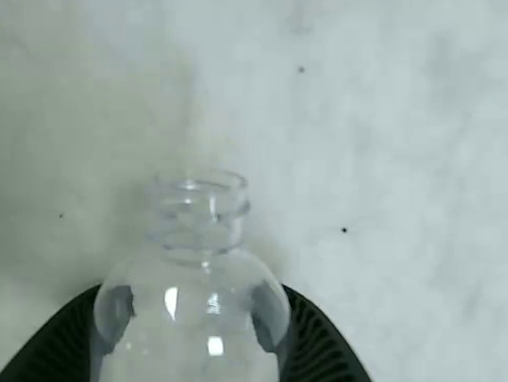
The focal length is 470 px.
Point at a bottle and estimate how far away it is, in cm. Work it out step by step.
Position in the image: (204, 289)
Opposite edges: (96, 332), (287, 332)
Apparent size = 287 - 96 = 191 px
Actual size ≈ 4.6 cm
Depth = focal length × actual size / apparent size = 470 × 4.6 / 191 = 11.3 cm
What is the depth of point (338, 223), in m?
0.12
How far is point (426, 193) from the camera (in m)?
0.11
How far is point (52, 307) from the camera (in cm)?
13.2
